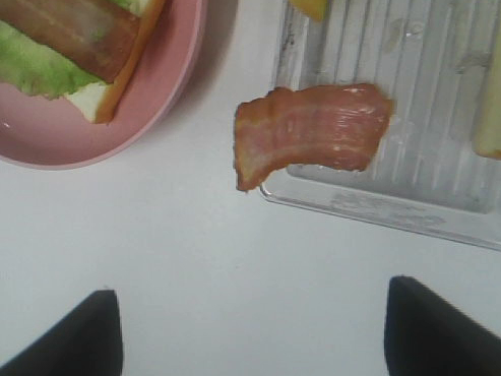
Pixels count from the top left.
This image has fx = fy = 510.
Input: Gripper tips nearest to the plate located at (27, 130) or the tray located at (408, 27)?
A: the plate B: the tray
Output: B
